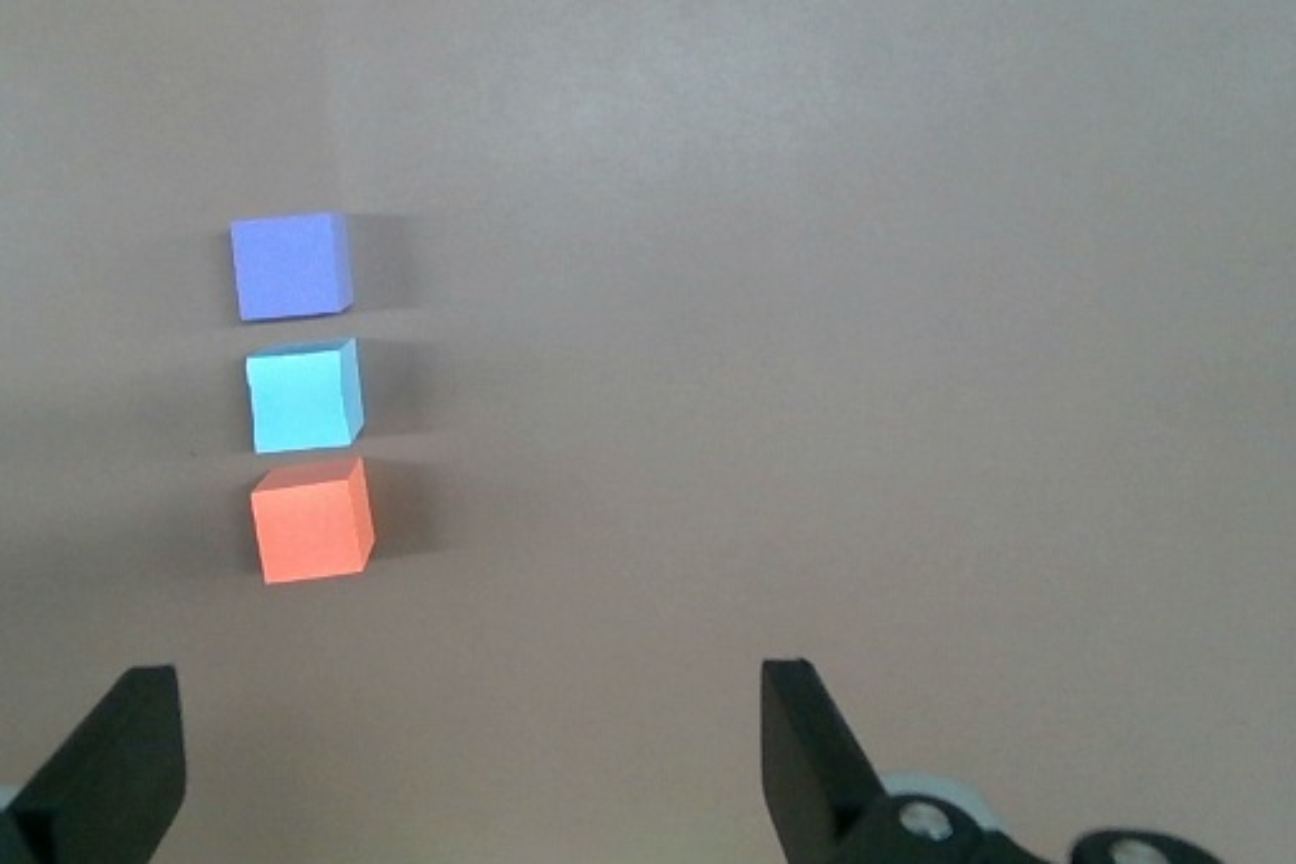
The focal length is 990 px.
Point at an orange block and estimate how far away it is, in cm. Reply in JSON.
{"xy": [313, 514], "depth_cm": 61.6}
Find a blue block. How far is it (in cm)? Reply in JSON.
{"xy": [290, 260], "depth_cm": 59.3}
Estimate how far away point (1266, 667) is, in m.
0.710
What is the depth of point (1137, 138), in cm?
65.8
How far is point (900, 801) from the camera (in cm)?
10.9
